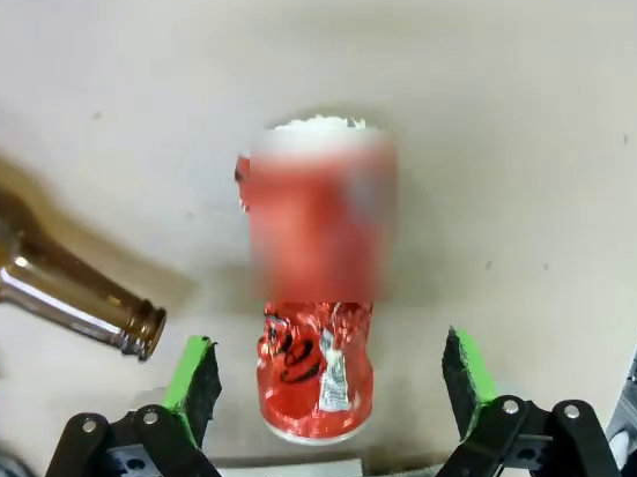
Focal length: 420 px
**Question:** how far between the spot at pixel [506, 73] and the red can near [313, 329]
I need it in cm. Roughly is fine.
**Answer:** Roughly 14cm

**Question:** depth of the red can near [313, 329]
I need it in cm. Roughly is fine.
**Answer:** Roughly 16cm

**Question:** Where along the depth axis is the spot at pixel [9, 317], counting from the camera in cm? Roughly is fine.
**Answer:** Roughly 20cm

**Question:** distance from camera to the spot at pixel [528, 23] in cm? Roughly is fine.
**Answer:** Roughly 16cm

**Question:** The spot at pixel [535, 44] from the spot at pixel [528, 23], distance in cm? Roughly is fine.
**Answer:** Roughly 1cm

